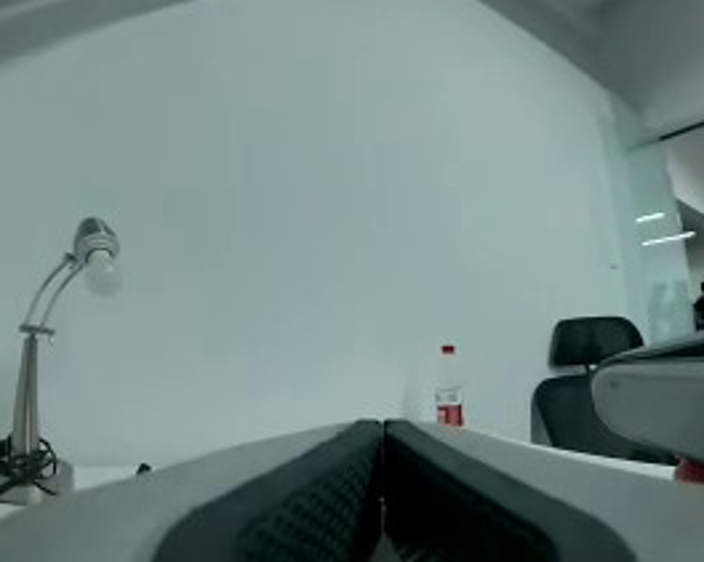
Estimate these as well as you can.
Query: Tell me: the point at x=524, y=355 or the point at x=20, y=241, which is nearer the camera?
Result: The point at x=20, y=241, it seems.
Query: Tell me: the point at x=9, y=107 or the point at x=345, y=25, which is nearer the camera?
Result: The point at x=9, y=107, it seems.
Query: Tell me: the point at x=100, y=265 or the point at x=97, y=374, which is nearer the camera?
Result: The point at x=100, y=265, it seems.
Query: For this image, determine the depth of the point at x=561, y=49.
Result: That's 204.1 cm.
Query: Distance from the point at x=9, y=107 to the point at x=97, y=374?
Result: Around 56.2 cm, point to point.
